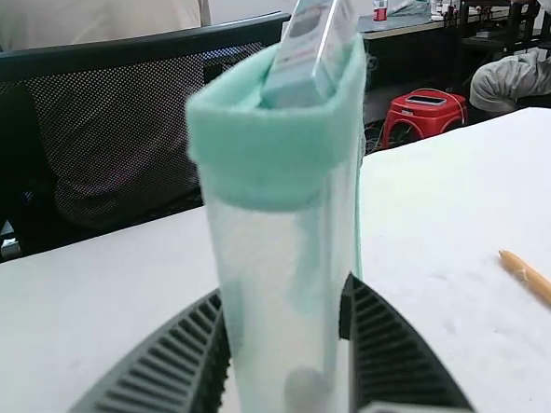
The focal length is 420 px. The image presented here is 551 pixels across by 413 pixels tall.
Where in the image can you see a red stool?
(424, 114)

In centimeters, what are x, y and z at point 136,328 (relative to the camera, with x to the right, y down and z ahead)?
(-11.2, 9.8, 33.8)

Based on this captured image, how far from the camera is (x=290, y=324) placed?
0.111 m

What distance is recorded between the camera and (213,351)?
0.101m

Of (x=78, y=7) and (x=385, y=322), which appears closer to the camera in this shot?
(x=385, y=322)

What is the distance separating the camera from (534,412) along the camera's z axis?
261 mm

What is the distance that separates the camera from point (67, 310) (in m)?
0.376

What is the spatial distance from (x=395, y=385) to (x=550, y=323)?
0.297m

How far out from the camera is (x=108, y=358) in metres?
0.316

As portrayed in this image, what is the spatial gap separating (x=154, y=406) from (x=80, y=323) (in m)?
0.313

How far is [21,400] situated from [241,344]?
0.880ft

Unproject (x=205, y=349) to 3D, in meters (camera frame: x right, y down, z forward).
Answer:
(-0.017, 0.034, 0.100)

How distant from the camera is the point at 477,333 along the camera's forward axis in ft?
1.045

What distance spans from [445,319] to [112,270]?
1.006 ft

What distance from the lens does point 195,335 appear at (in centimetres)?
10.4

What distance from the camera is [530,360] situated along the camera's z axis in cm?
29.3

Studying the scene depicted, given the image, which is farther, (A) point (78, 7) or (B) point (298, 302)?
(A) point (78, 7)

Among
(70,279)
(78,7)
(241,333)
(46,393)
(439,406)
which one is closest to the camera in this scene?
(439,406)

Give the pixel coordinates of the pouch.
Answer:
(277,160)
